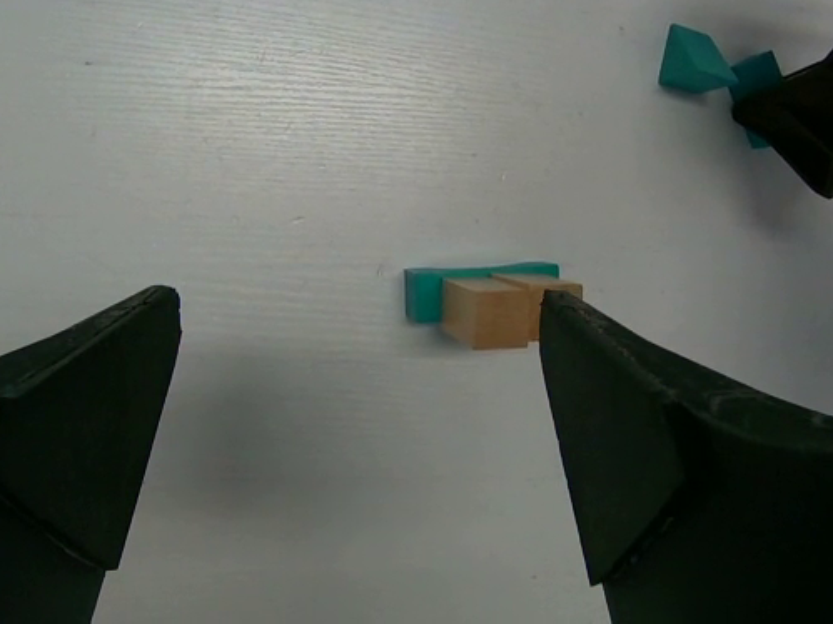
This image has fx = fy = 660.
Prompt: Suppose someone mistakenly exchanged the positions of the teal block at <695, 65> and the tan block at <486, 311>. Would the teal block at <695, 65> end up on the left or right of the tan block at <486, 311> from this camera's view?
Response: left

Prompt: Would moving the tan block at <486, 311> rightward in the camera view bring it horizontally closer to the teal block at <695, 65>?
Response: yes

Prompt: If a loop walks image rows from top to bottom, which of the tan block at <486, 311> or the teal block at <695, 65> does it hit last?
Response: the tan block

